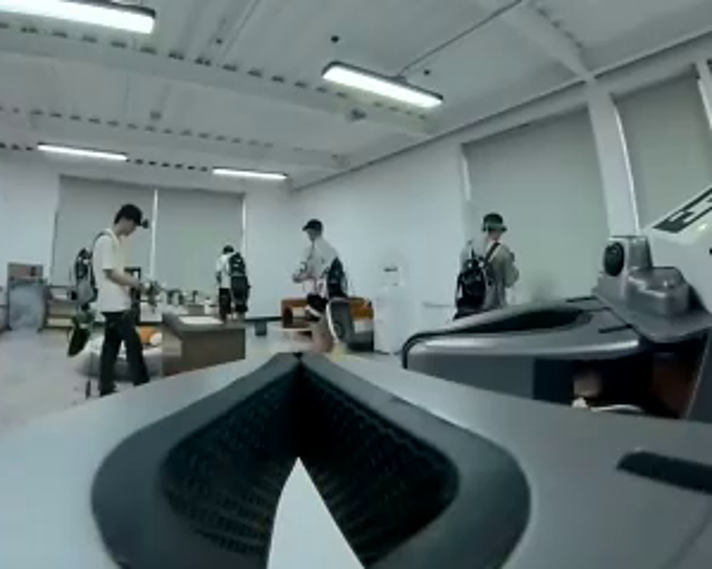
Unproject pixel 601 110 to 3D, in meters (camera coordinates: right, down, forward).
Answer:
(2.362, -1.444, 2.850)

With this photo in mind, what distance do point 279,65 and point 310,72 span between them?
0.312 meters

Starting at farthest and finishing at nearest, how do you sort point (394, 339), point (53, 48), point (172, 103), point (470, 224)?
1. point (394, 339)
2. point (470, 224)
3. point (172, 103)
4. point (53, 48)

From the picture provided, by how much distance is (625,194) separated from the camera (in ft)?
9.401

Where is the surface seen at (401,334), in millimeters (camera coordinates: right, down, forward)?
(587, 655, 4880)

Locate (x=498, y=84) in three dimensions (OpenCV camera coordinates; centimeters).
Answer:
(155.0, -194.9, 325.5)

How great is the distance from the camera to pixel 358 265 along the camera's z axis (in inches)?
210.74

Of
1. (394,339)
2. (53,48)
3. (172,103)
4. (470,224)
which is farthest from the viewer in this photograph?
(394,339)

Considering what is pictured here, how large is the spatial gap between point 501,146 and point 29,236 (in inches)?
262.94

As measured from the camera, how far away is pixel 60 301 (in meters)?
4.628

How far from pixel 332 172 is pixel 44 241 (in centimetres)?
467.2

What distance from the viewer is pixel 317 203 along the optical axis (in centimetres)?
571.4

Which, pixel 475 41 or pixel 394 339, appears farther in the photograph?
pixel 394 339

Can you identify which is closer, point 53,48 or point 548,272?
point 53,48

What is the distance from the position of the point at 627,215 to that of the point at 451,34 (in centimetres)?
220.2

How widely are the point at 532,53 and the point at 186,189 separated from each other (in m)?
4.852

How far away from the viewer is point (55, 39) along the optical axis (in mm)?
1687

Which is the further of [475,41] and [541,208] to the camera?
[541,208]

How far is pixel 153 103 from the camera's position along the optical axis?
308.4 centimetres

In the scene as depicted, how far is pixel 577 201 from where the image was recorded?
11.190 ft

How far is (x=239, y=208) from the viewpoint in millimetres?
5244

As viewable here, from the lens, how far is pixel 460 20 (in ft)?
7.025

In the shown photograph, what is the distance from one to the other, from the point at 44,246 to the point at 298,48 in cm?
488.6
